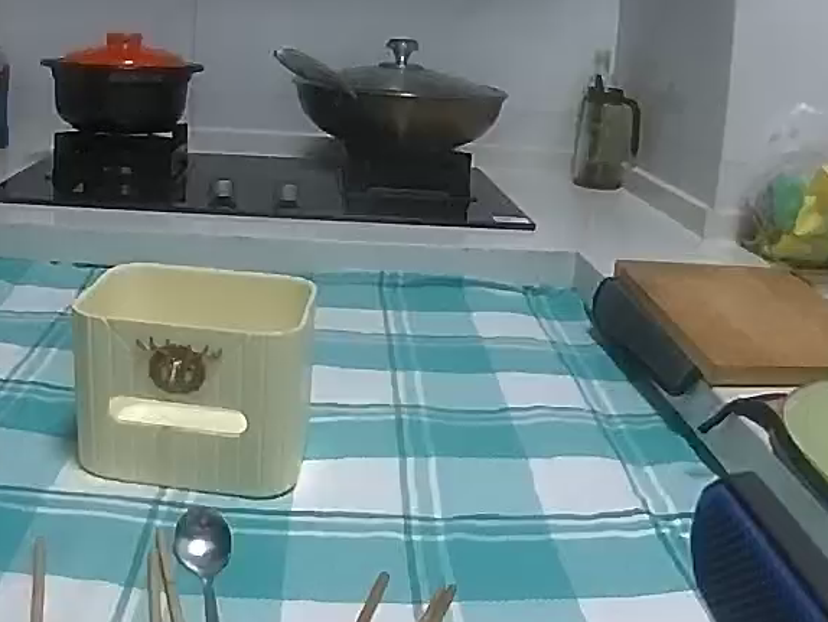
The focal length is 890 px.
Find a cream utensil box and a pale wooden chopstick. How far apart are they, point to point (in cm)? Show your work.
Cream utensil box: at (189, 362), depth ~ 56.9 cm
Pale wooden chopstick: at (374, 598), depth ~ 48.4 cm
Difference in the image plane ~ 17.2 cm
Depth difference = 56.9 - 48.4 = 8.5 cm
Distance = sqrt(difference in the image plane**2 + depth difference**2) = sqrt(17.2**2 + 8.5**2) = 19.2 cm
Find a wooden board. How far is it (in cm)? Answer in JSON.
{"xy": [750, 323], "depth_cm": 74.1}
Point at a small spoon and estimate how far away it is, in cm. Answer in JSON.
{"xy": [205, 546], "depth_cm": 50.6}
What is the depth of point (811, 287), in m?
0.866
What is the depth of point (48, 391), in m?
0.725
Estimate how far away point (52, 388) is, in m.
0.733
